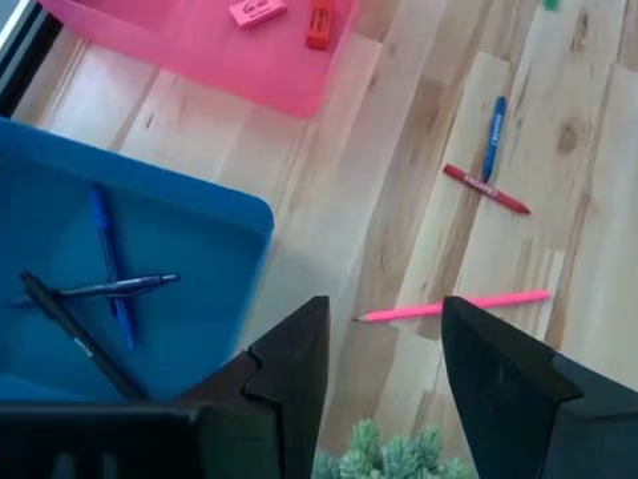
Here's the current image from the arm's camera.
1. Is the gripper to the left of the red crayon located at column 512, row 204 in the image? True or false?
true
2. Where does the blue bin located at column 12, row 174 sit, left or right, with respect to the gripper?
left
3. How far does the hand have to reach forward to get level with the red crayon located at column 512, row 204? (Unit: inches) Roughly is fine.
11 in
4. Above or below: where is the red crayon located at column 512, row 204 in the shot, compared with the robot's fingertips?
above
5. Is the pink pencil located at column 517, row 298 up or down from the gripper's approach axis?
down
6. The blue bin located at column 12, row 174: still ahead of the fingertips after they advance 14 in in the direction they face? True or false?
false
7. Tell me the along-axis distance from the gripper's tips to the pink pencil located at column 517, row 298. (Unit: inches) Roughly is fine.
9 in
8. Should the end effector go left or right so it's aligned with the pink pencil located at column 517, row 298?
right
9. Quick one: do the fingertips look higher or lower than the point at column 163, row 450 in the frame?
higher
